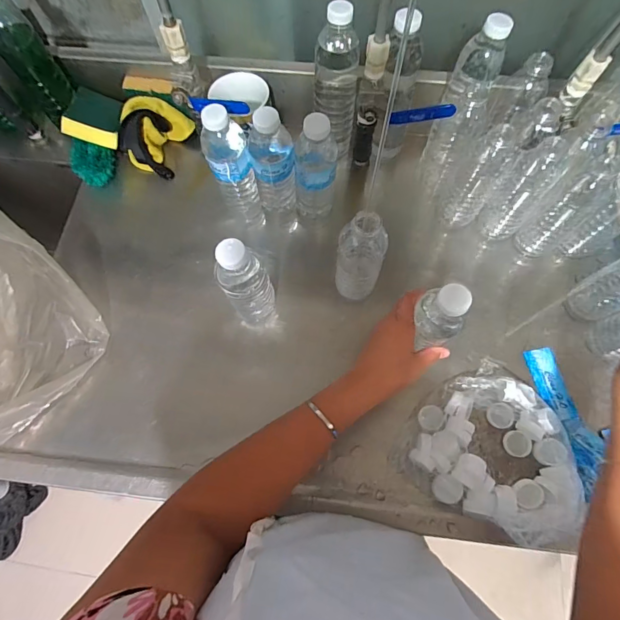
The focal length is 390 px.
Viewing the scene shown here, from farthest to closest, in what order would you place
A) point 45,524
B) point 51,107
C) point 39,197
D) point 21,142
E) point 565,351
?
point 45,524, point 39,197, point 21,142, point 51,107, point 565,351

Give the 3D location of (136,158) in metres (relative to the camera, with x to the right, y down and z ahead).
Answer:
(-0.287, -0.250, 0.643)

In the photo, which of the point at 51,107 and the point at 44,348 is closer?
the point at 44,348

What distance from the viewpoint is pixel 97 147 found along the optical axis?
0.620 metres

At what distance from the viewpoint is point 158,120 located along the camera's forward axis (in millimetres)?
624

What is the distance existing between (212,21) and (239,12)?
0.154ft

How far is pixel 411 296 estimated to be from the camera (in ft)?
1.417

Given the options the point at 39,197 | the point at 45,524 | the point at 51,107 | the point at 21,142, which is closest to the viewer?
the point at 51,107

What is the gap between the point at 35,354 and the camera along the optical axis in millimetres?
513

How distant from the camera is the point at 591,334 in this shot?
0.528 m

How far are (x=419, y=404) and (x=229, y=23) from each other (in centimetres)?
65.9

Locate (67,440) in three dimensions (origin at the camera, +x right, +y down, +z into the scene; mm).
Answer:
(-322, 173, 517)

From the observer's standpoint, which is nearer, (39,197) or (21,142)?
(21,142)

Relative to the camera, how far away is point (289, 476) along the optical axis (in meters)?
0.371

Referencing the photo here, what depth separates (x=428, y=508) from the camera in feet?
1.579

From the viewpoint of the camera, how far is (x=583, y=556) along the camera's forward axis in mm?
355

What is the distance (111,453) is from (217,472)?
0.226 metres

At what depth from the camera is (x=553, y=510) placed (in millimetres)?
442

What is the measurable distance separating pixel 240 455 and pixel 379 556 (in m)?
0.146

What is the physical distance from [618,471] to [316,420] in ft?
0.929

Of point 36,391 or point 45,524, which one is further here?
point 45,524

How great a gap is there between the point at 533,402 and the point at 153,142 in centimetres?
68.1

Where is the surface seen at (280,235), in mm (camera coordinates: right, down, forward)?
(-47, -120, 627)
